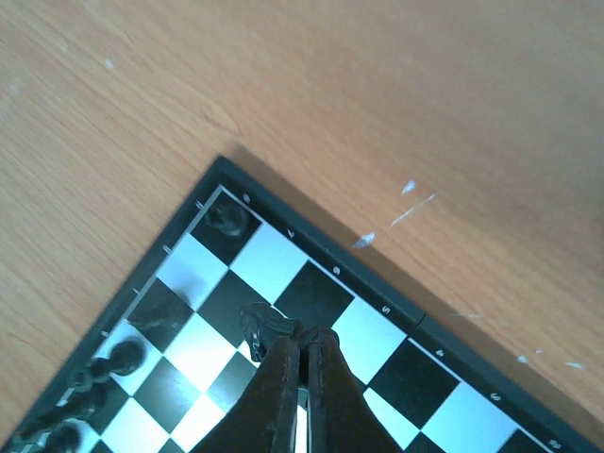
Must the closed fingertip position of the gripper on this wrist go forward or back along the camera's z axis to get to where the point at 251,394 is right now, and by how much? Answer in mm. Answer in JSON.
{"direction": "back", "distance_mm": 35}

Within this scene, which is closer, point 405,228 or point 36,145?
point 405,228

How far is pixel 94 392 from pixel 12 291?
0.100 meters

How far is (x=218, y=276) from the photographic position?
20.5 cm

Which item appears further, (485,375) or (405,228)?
(405,228)

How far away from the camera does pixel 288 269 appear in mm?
198

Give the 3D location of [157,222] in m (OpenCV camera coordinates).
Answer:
(-0.092, -0.002, 0.233)

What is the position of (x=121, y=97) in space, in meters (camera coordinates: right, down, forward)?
(-0.120, -0.085, 0.243)

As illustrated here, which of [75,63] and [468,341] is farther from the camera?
[75,63]

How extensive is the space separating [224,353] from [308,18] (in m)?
0.202

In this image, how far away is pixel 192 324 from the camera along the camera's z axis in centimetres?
20.6

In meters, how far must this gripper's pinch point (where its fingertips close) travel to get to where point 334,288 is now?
0.099

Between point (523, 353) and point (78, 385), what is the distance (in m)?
0.221

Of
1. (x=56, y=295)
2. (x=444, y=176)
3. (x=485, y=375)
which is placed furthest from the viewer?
(x=56, y=295)

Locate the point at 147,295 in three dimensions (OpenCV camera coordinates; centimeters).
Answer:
(-8.9, 4.0, 21.2)

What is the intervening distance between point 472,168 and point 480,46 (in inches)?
2.69

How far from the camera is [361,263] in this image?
0.633 ft

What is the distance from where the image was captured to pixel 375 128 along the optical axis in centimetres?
21.1

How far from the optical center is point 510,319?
0.628 feet

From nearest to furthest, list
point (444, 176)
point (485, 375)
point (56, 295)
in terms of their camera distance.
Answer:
point (485, 375) → point (444, 176) → point (56, 295)

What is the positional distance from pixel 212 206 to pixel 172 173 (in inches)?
1.81

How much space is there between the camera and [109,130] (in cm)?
24.3

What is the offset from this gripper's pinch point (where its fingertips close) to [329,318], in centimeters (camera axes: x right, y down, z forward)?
(1.3, 1.4, 9.7)

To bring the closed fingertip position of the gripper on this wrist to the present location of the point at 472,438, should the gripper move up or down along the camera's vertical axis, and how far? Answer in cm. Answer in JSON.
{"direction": "down", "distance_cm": 6.9}

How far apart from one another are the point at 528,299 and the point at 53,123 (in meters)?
0.315

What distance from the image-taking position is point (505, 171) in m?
0.196

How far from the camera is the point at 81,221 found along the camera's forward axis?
24.3 cm
